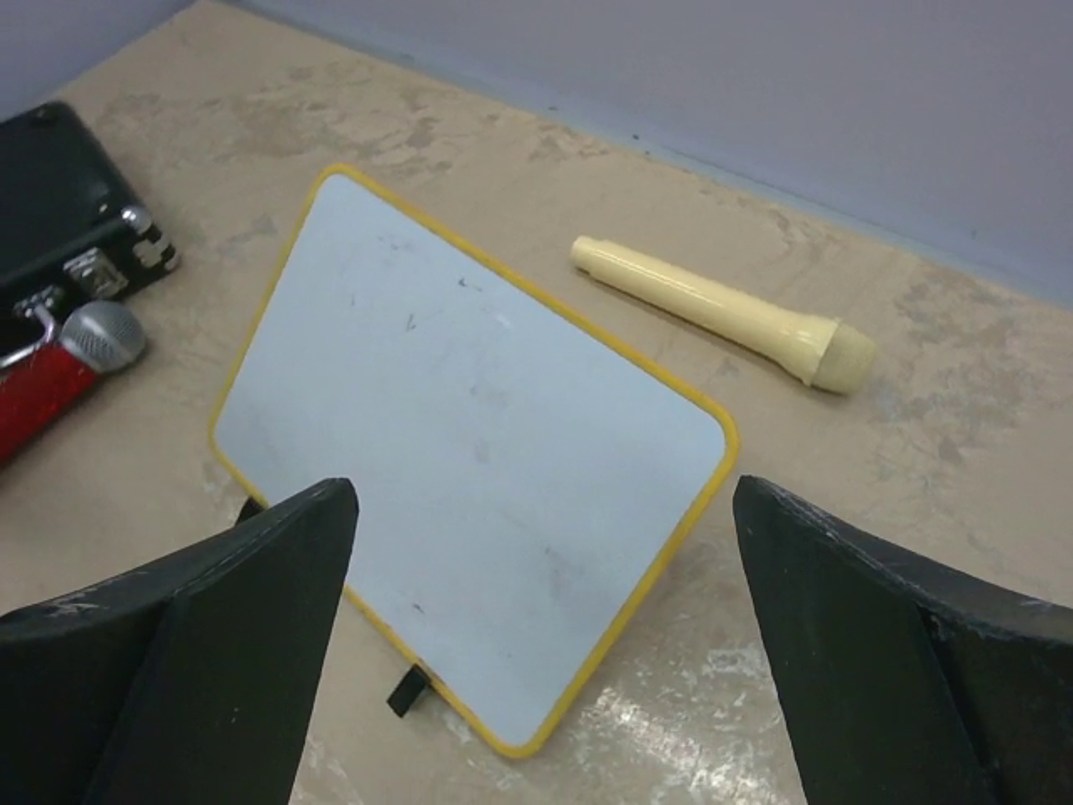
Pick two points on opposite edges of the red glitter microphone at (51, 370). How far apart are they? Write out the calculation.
Physical size ≈ 4.2 cm
Endpoints: (36, 351), (74, 399)
Size in the image = √((74 − 36)² + (399 − 351)²) = 61 px
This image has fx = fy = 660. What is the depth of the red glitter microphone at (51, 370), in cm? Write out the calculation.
Distance = focal length × physical size / size in the image = 660 × 4.2 / 61 = 45.4 cm
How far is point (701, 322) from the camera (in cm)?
48.7
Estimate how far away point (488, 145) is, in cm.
62.2
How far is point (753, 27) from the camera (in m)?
0.50
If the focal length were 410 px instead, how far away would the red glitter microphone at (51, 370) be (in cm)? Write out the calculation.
Distance = focal length × physical size / size in the image = 410 × 4.2 / 61 = 28.2 cm
